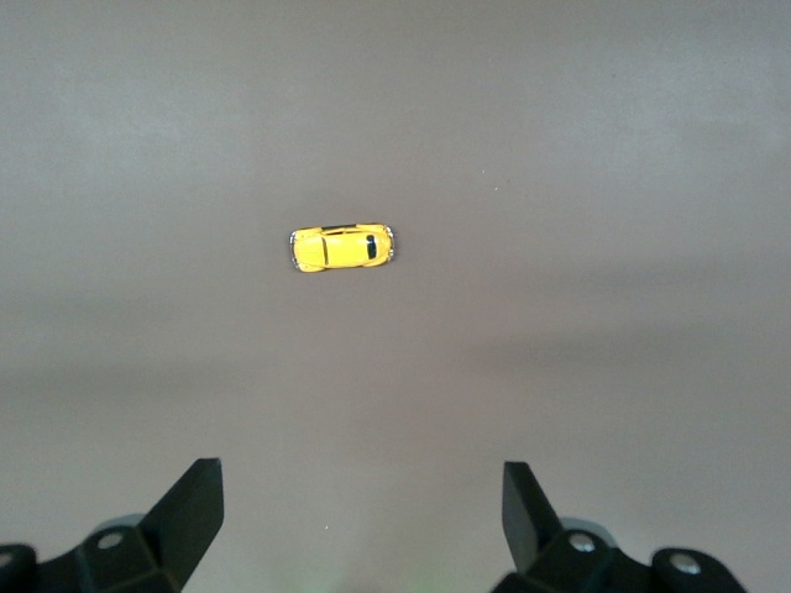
**Find the left/right offset of the yellow beetle car relative to the tips of the gripper. A rough figure will do.**
Estimate: 39 millimeters left.

**by how far is the yellow beetle car above or below the gripper axis in the wrist cam image
A rough figure will do.**
Around 74 millimeters up, I think.

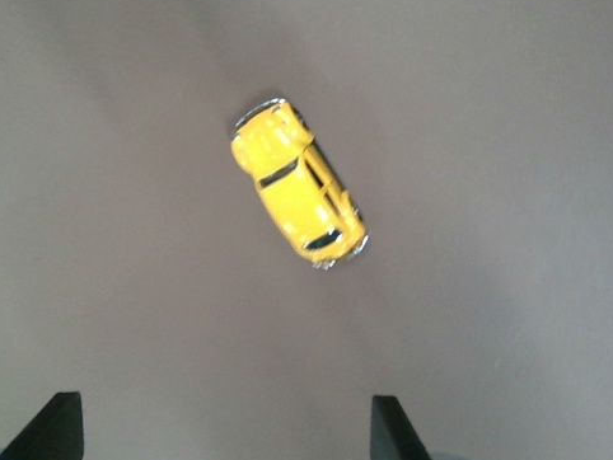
**Find the left/right offset of the yellow beetle car relative to the tips of the gripper. A rough figure will do.**
Estimate: 43 millimeters right.

**by how far is the yellow beetle car above or below the gripper axis in the wrist cam image
A rough figure will do.**
Around 53 millimeters up, I think.

